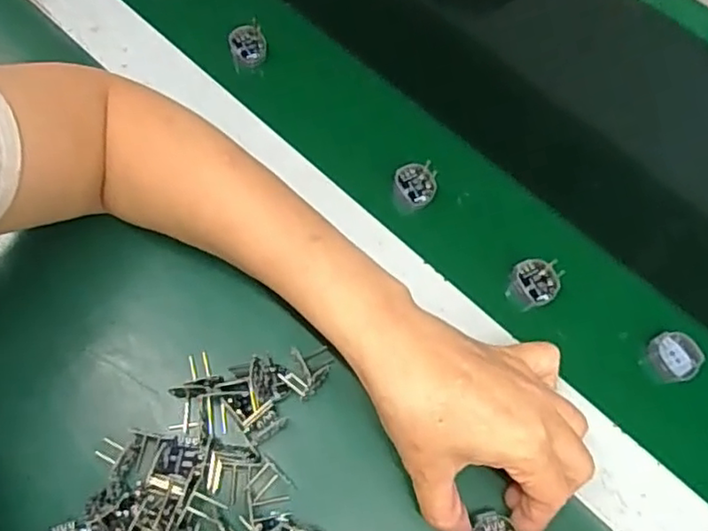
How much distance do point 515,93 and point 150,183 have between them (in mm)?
844

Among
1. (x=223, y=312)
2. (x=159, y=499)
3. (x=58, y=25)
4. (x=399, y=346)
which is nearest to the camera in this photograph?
(x=399, y=346)

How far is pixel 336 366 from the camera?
0.380 m

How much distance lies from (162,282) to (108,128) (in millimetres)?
97

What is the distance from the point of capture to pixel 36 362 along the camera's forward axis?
36.7 centimetres

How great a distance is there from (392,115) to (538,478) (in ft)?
0.867

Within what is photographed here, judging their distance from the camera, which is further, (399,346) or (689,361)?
(689,361)

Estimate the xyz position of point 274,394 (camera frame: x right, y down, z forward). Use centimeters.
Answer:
(-4.6, 7.3, 36.8)

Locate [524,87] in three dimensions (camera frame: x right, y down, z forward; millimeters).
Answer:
(279, -295, 1046)

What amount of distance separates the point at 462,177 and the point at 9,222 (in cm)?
28.8

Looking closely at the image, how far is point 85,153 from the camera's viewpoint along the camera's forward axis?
1.121 feet

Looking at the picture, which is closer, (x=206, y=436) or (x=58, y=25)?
(x=206, y=436)

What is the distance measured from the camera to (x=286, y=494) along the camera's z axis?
357mm

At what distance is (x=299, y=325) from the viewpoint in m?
0.383

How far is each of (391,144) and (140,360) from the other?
0.742 feet

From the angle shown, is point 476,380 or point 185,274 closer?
point 476,380

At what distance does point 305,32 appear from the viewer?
469 mm

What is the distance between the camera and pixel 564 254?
0.428 meters

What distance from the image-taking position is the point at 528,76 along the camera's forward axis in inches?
40.47

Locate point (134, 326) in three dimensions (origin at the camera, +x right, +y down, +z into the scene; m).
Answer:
(-0.132, 0.036, 0.377)

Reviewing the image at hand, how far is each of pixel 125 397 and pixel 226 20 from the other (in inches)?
10.89

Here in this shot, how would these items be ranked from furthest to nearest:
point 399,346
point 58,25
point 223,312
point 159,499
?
point 58,25, point 223,312, point 159,499, point 399,346

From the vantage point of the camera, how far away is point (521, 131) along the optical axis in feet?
3.497
